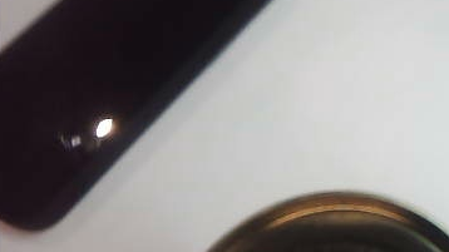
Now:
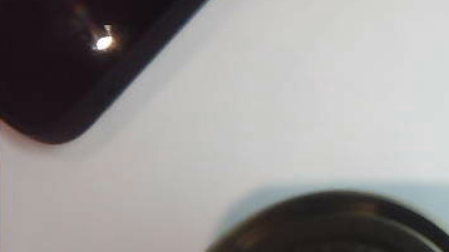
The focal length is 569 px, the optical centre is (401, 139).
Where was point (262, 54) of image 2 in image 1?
[211, 150]
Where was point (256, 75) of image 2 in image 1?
[205, 168]
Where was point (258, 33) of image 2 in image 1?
[209, 133]
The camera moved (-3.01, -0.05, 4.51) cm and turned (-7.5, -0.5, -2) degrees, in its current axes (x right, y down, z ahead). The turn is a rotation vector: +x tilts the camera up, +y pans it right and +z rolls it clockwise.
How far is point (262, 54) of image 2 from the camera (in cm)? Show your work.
Same point in image 1: (211, 150)
Lens distortion: small
Corrected for the turn = (211, 150) rotated by (7.5, 0.5, 2) degrees = (216, 69)
Shift in x = 216 - 262 = -46 px
Pixels from centre = 216 - 401 = -185 px
Depth = (focal length · move right - pixels from centre · move ahead) / shift = (569 · (-3.01) - (-185) · 4.51) / (-46) = (-1712.69 - (-834.35)) / (-46) = -878.34 / (-46) = 19.1 cm
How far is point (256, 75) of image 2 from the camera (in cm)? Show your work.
Same point in image 1: (205, 168)
Lens distortion: small
Corrected for the turn = (205, 168) rotated by (7.5, 0.5, 2) degrees = (210, 87)
Shift in x = 210 - 256 = -46 px
Pixels from centre = 210 - 401 = -191 px
Depth = (focal length · move right - pixels from centre · move ahead) / shift = (569 · (-3.01) - (-191) · 4.51) / (-46) = (-1712.69 - (-861.41)) / (-46) = -851.28 / (-46) = 18.5 cm
